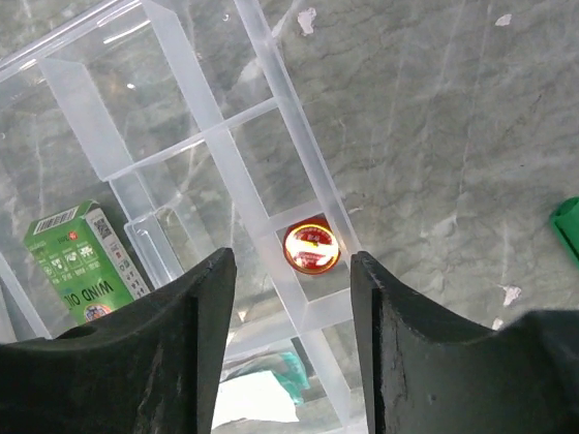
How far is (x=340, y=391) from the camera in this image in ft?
0.67

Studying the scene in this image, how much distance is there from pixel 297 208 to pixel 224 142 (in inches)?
1.72

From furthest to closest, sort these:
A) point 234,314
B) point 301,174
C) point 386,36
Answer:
point 234,314, point 301,174, point 386,36

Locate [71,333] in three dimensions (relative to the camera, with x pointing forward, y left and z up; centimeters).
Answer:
(8.0, 4.2, -2.2)

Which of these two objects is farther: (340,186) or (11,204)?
(11,204)

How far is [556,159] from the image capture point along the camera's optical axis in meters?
0.16

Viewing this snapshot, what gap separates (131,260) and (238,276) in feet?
0.17

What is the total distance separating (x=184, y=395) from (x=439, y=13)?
15.7 cm

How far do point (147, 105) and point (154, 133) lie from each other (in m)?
0.01

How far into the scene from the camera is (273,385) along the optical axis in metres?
0.19

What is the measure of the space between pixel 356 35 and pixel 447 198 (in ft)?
0.26

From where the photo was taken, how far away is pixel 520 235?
170mm

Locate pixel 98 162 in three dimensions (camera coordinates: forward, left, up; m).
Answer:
(0.194, 0.090, 0.026)

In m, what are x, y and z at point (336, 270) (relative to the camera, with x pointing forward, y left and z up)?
(0.188, -0.022, -0.025)

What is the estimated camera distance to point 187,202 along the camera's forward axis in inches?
7.56

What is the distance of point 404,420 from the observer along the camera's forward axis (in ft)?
0.23

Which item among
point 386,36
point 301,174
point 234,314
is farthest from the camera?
point 234,314

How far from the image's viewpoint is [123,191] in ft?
0.64

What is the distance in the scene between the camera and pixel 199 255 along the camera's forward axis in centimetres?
19.8

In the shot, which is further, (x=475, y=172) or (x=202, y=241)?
(x=202, y=241)

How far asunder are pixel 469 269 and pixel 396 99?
8.1cm

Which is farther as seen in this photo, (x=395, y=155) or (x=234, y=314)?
(x=234, y=314)

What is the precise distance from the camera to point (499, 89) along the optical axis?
6.18 inches
